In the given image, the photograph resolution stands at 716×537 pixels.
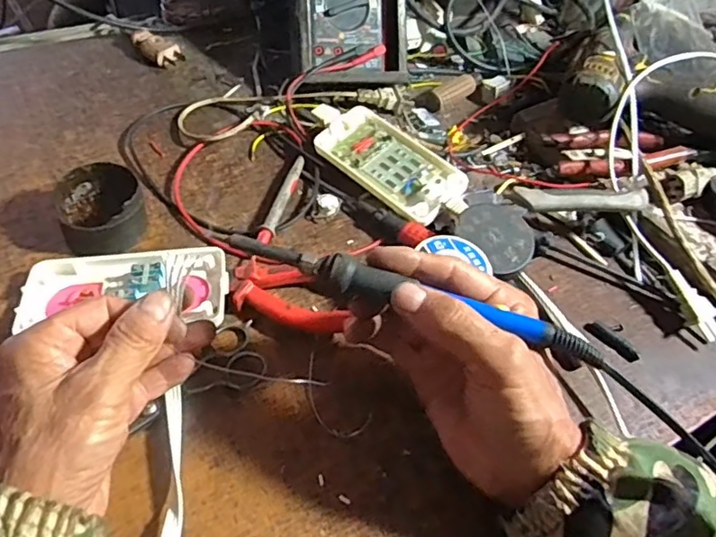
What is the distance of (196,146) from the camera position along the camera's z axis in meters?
0.49

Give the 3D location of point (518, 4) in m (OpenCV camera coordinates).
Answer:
(0.193, -0.318, 0.682)

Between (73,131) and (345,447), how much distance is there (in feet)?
1.16

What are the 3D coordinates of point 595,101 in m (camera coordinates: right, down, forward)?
(0.202, -0.143, 0.489)

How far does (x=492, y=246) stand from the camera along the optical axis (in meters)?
0.42

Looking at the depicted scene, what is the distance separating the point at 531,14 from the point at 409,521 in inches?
23.63

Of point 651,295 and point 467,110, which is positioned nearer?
point 651,295

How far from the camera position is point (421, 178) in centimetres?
46.7

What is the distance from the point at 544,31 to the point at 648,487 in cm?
57.5

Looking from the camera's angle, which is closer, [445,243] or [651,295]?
[445,243]

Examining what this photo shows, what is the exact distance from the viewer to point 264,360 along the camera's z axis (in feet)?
1.23

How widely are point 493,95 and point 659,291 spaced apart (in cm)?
25.0

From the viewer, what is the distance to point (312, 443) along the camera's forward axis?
350 millimetres

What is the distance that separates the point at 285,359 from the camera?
1.244 ft

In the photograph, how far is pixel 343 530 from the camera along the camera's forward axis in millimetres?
322

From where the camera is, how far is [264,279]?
398 mm

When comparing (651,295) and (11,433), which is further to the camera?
(651,295)

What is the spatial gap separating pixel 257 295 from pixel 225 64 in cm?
30.4

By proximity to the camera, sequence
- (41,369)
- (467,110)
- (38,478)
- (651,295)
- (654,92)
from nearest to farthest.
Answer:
(38,478) < (41,369) < (651,295) < (654,92) < (467,110)

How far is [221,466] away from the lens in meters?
0.33

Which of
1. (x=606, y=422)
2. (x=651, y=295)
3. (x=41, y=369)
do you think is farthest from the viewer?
(x=651, y=295)

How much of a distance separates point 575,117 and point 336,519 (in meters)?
0.39

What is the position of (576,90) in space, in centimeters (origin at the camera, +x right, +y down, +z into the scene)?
(18.8, -15.4, 49.4)
